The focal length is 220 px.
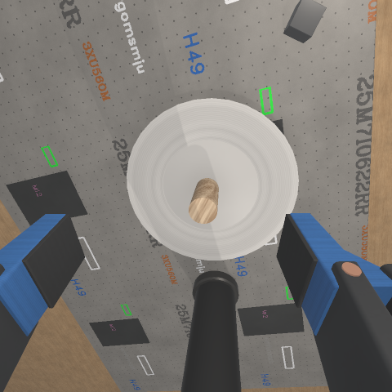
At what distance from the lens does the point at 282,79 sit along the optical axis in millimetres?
284

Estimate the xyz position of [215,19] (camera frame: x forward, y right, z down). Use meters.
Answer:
(0.269, 0.025, -0.220)

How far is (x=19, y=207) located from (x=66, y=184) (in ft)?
0.388

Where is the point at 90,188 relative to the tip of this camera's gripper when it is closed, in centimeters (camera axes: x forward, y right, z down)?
(28.9, -17.5, -3.1)

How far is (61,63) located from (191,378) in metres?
0.448

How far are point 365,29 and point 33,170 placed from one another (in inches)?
20.60

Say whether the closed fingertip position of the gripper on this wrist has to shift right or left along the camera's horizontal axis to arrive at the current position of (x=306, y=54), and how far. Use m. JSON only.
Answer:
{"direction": "right", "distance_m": 0.147}

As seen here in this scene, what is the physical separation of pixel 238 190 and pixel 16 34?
382 mm

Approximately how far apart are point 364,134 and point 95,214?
449mm

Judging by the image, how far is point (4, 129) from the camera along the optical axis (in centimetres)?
36.0

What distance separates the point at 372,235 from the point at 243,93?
110.9 cm

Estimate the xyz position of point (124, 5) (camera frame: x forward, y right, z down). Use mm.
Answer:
(275, -89, -240)

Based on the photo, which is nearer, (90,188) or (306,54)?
(306,54)

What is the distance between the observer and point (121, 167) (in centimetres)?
36.1

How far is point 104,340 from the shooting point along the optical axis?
1.782 ft

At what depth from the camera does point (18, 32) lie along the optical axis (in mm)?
303

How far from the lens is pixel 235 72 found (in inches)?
11.32

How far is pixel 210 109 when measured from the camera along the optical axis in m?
0.295

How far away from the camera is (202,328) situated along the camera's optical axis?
1.053 ft

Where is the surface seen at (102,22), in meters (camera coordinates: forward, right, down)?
(0.286, -0.120, -0.226)

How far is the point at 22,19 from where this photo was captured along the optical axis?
0.971 feet
